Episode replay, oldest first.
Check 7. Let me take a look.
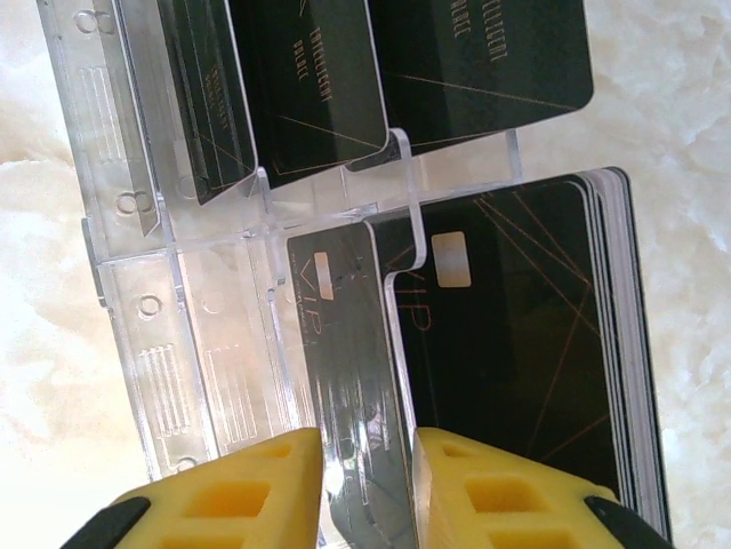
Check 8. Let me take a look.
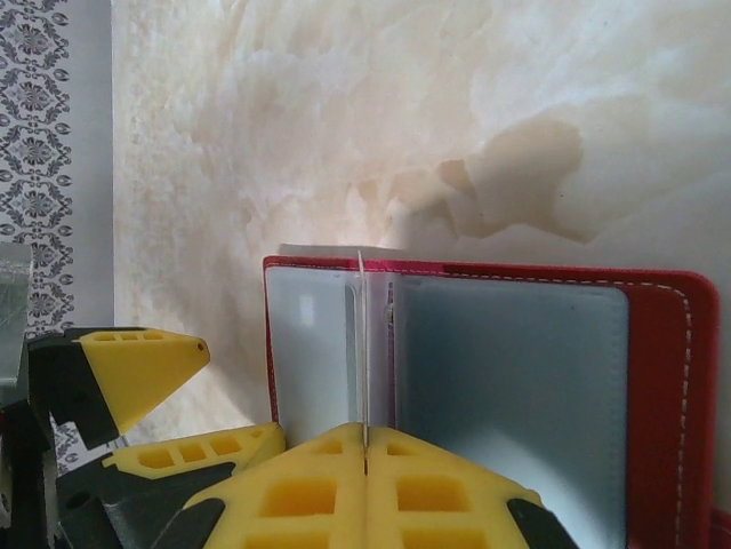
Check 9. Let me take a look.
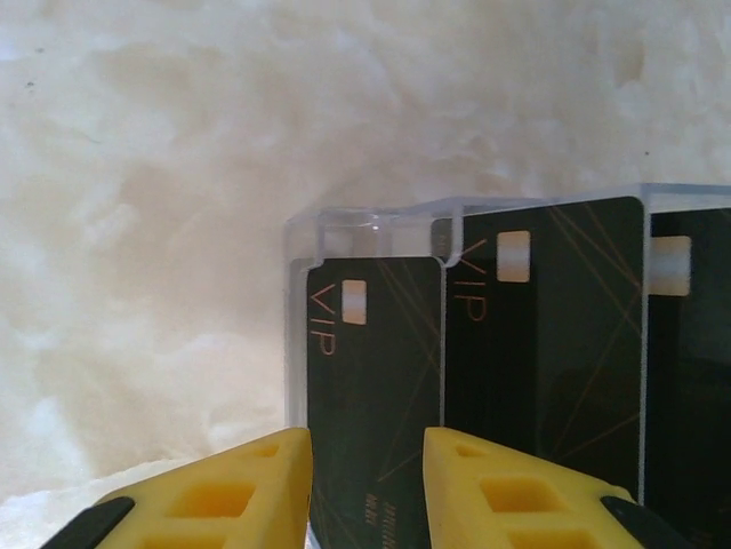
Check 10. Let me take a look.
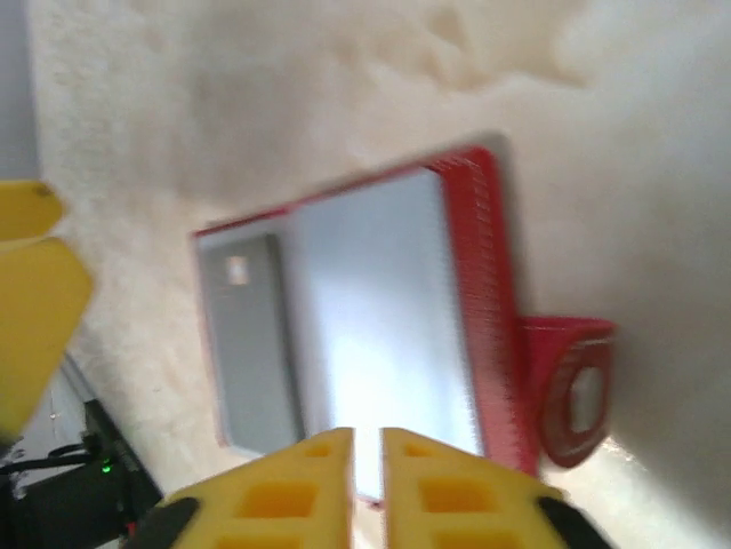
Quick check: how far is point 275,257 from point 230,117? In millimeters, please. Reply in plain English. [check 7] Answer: The distance from point 275,257 to point 230,117 is 72 mm.
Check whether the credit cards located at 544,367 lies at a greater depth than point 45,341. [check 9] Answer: Nope
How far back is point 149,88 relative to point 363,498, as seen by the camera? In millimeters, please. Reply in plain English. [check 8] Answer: The extra depth of point 149,88 over point 363,498 is 301 mm.
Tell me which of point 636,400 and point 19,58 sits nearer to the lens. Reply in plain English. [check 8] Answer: Point 636,400 and point 19,58 differ in depth, and the closer of them is point 636,400.
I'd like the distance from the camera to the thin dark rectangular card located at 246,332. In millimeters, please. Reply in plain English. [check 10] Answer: The range from the camera to the thin dark rectangular card located at 246,332 is 181 mm.
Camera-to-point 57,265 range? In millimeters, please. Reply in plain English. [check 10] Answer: The camera's distance to point 57,265 comes out to 98 mm.
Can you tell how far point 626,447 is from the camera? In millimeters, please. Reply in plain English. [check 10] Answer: The depth of point 626,447 is 94 mm.
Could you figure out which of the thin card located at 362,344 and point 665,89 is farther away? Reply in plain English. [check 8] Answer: Seen from the camera, of the thin card located at 362,344 and point 665,89 the further one is the thin card located at 362,344.
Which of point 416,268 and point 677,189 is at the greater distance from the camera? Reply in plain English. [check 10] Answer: Given point 416,268 and point 677,189, the farther one from the lens is point 416,268.
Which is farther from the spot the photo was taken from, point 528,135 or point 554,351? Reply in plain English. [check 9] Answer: Of point 528,135 and point 554,351, the one with the larger depth is point 528,135.
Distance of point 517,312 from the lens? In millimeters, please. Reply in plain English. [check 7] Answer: The distance from the camera to point 517,312 is 82 mm.
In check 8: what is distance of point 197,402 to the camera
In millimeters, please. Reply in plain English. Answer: Looking through the camera, point 197,402 is about 298 mm away.
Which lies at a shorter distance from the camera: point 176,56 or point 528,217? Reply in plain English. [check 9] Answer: Comparing point 176,56 and point 528,217, the smaller distance from the camera belongs to point 528,217.
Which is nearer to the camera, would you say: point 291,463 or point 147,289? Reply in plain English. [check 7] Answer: Of point 291,463 and point 147,289, nearest the camera position is point 291,463.
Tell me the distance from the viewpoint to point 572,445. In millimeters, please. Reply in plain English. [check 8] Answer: The z-distance from the camera to point 572,445 is 92 mm.
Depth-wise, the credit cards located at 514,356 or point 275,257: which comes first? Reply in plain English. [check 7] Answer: In the depth comparison of the credit cards located at 514,356 and point 275,257, the closer one is the credit cards located at 514,356.
